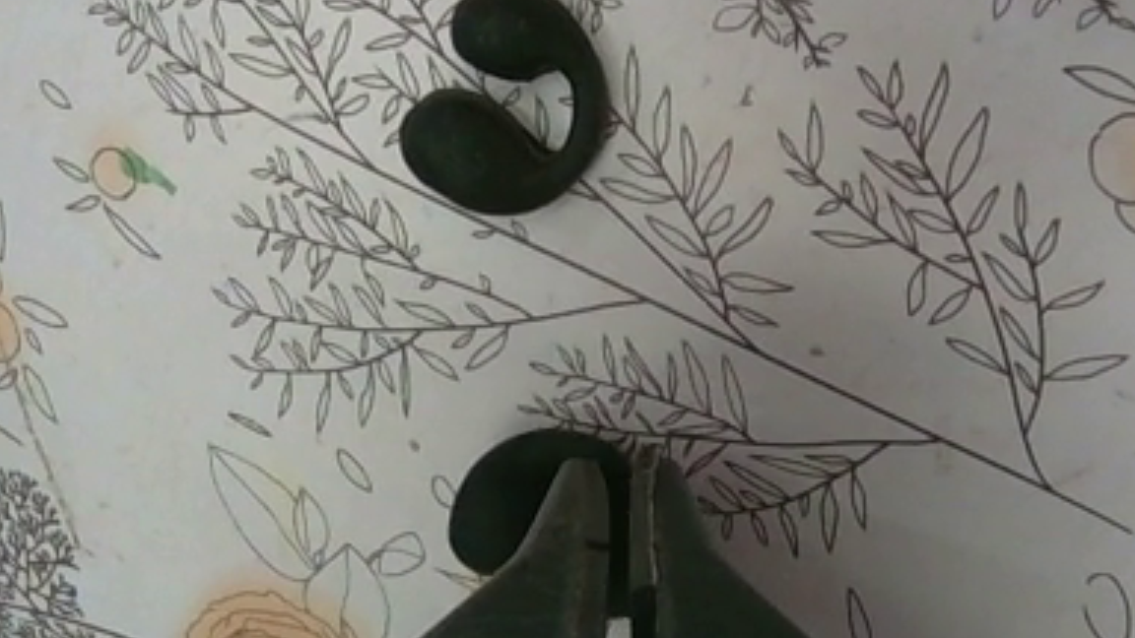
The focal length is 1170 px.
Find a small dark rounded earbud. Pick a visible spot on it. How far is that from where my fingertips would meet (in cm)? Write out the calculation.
Where the fingertips would meet: pixel (625, 487), depth ≈ 14.9 cm
Small dark rounded earbud: pixel (468, 149), depth ≈ 13.6 cm
Forward = object depth - fingertip depth = 13.6 - 14.9 = -1.3 cm
Right of the fingertips ≈ -1.8 cm
Down from the fingertips ≈ -4.1 cm
Straight-line distance = √(forward² + right² + down²) = √((-1.3)² + (-1.8)² + (-4.1)²) = 4.7 cm
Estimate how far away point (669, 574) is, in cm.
10.2
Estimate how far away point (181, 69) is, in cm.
16.3
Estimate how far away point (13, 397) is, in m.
0.195
